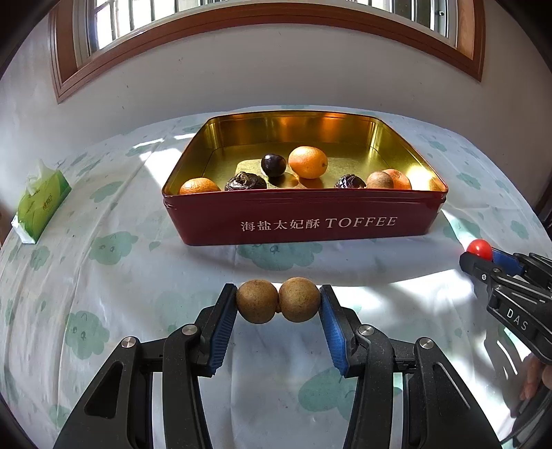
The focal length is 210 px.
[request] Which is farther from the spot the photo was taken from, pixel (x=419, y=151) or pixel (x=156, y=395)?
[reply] Probably pixel (x=419, y=151).
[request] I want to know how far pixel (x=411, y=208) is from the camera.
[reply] 0.143 m from the camera.
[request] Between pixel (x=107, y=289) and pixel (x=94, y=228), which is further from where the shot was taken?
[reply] pixel (x=94, y=228)
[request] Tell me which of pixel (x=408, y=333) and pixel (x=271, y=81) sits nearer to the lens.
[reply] That's pixel (x=408, y=333).
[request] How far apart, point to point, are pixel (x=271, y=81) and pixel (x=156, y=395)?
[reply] About 0.630 m, straight-line.
